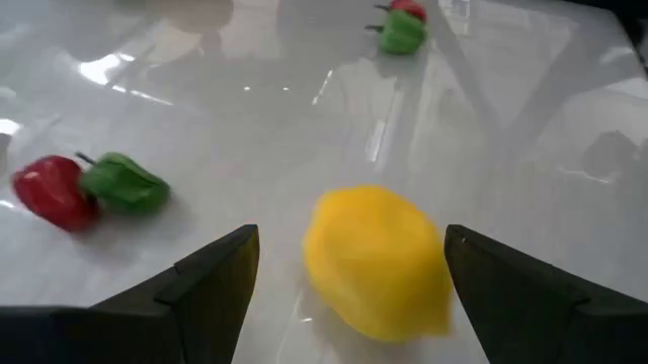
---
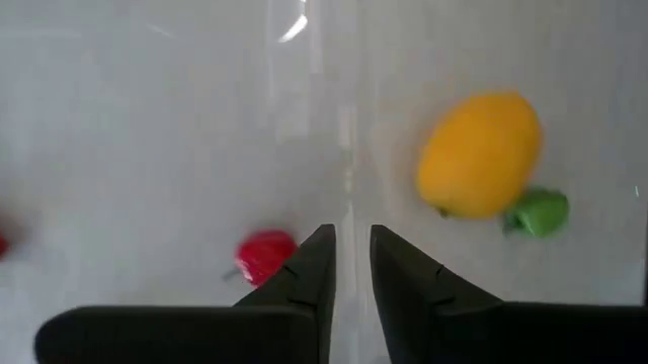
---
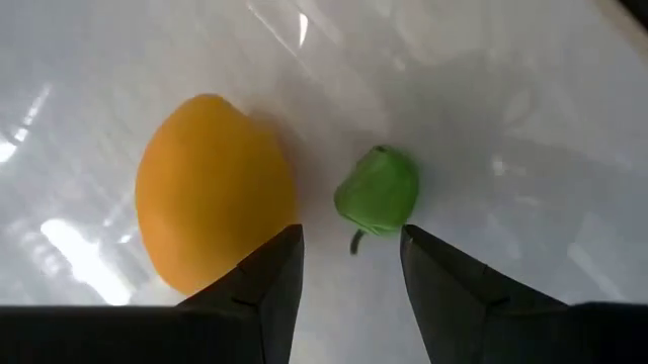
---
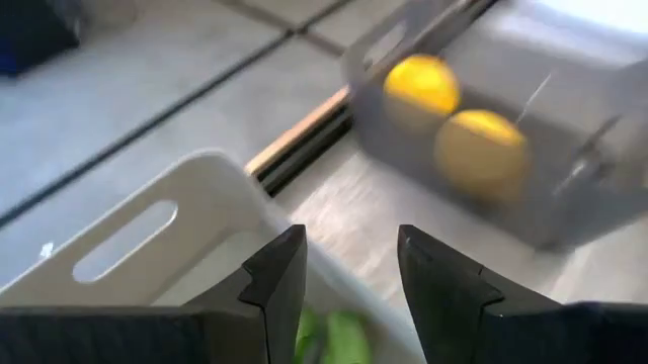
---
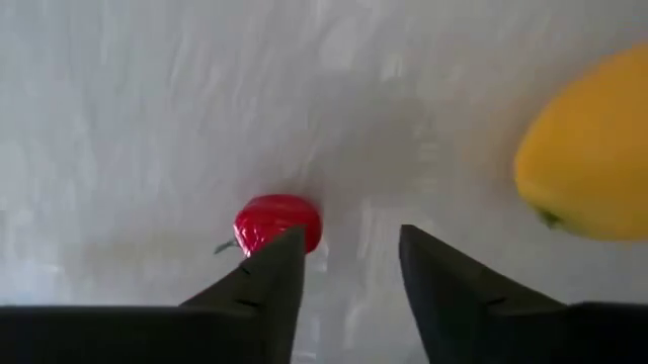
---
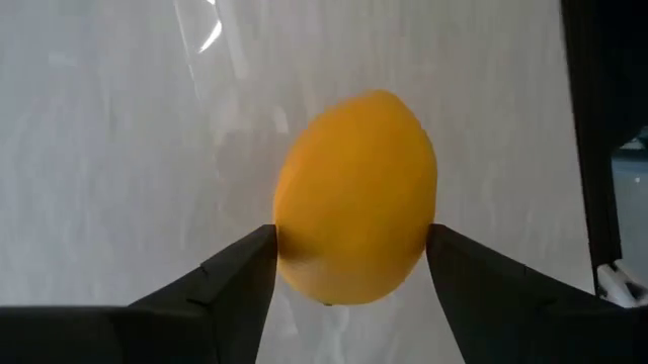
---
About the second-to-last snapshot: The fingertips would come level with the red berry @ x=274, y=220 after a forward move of 26 mm.
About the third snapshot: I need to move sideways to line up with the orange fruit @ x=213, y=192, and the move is 48 mm left.
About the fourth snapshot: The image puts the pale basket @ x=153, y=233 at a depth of 190 mm.
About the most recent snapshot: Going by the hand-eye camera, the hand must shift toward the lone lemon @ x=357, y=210 up.
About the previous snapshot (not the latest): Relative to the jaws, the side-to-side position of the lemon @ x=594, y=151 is 73 mm right.
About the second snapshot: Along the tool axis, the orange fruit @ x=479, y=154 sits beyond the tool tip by 63 mm.
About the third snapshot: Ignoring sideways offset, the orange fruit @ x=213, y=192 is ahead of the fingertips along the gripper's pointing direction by 6 mm.
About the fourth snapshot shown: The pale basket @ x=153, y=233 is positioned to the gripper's left.
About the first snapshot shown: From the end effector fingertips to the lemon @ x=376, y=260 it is 11 mm.
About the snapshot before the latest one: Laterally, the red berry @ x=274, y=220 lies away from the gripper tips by 32 mm left.
